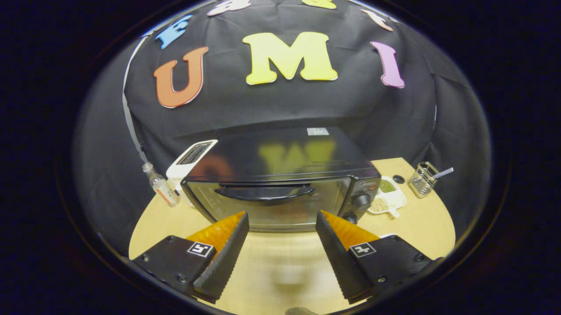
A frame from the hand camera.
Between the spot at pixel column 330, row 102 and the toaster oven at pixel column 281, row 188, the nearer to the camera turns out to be the toaster oven at pixel column 281, row 188.
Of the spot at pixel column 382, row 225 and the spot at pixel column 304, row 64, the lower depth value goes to the spot at pixel column 382, row 225.
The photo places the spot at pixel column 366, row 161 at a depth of 20.2 centimeters.
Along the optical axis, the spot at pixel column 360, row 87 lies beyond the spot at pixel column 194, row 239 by 37.4 centimeters.
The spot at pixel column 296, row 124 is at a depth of 52.8 centimeters.
